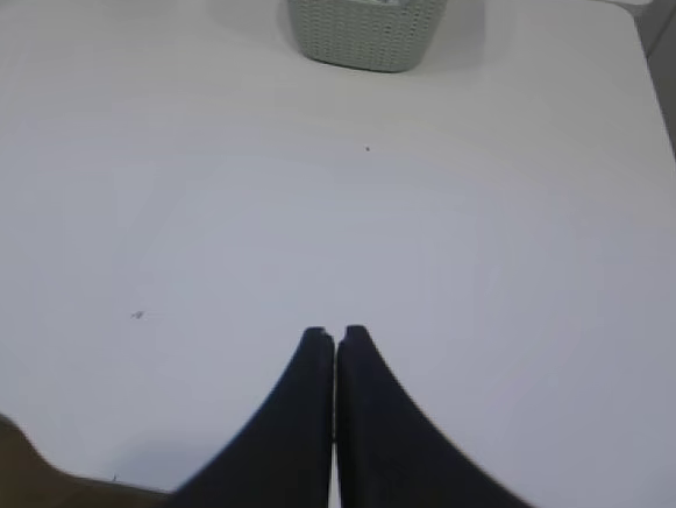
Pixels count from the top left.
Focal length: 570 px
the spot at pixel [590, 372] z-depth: 36.8 centimetres.
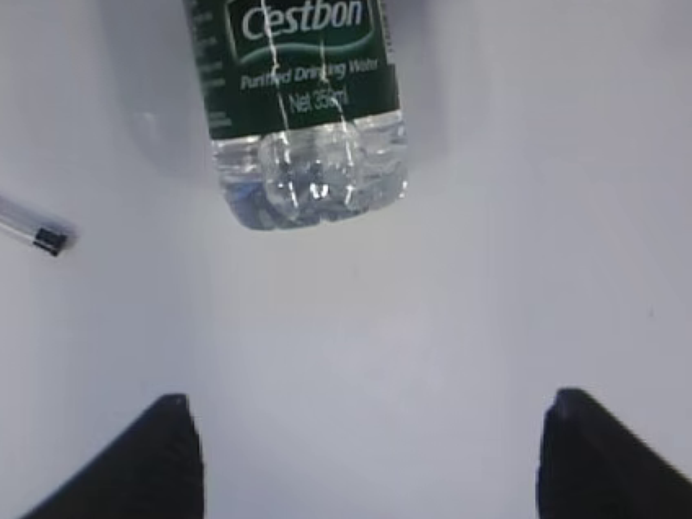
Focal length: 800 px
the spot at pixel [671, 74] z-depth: 28.4 centimetres.
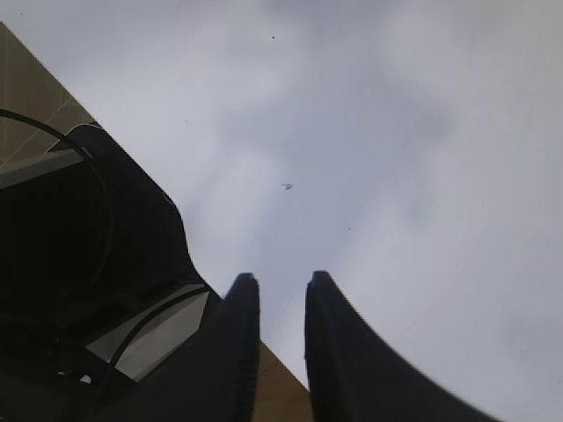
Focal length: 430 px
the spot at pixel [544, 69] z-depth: 33.0 centimetres.
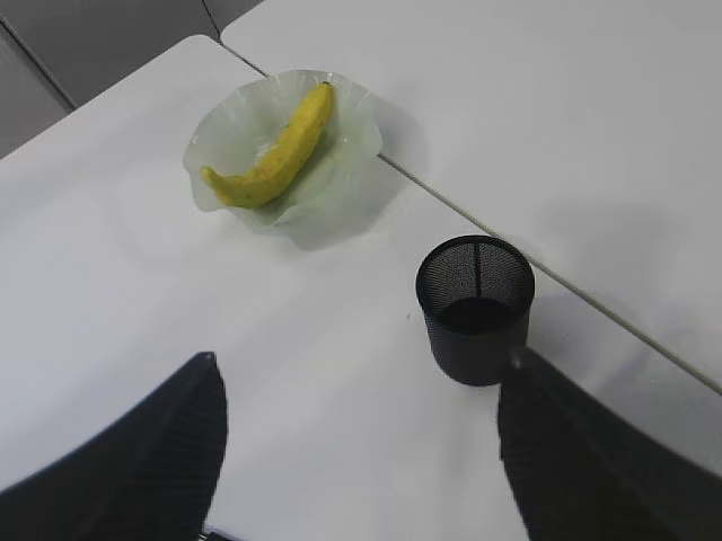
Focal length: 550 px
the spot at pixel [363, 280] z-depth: 53.9 centimetres.
